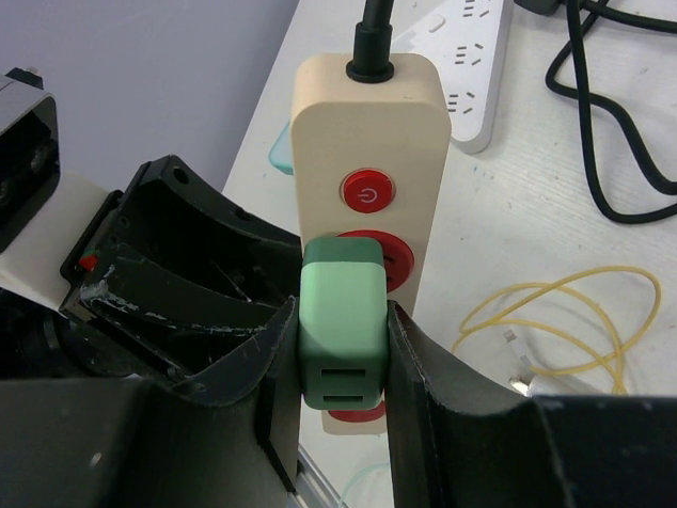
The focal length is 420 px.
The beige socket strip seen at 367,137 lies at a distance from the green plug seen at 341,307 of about 0.05m.
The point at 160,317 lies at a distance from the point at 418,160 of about 0.10m.
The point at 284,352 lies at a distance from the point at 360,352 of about 0.03m.
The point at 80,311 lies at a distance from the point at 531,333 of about 0.30m.
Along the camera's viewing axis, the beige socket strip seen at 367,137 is 0.12m out.
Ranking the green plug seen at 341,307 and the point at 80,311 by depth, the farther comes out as the point at 80,311.
